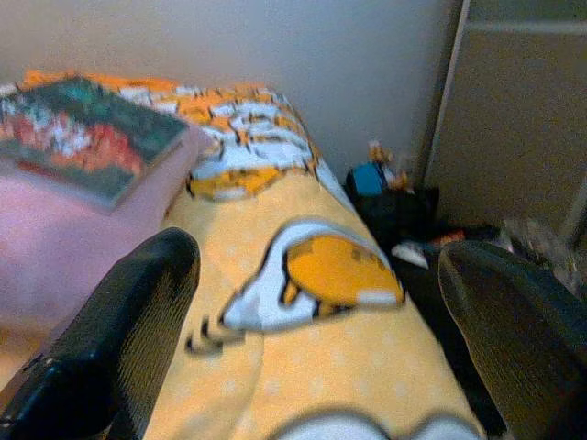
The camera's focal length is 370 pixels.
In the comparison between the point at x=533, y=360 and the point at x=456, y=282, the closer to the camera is the point at x=533, y=360.
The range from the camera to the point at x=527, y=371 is 7.0 cm.
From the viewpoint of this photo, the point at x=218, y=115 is 87.3 cm away.
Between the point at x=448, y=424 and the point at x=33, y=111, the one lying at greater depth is the point at x=33, y=111.
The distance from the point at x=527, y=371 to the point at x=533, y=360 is 0.3 cm.
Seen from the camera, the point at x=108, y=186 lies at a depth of 29.5 cm.
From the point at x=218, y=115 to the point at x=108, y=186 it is 62.0 cm.
